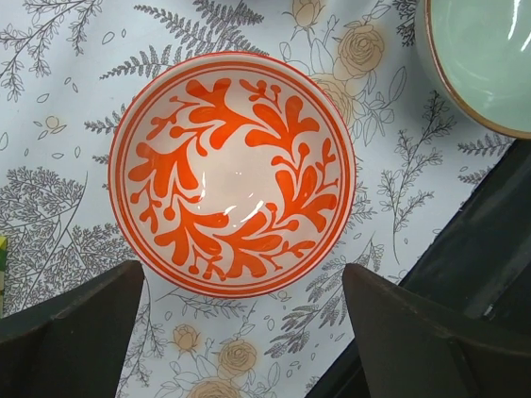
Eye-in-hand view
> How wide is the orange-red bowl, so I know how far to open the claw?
It's about 11.4cm across.
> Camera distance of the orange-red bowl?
Looks like 21.5cm.
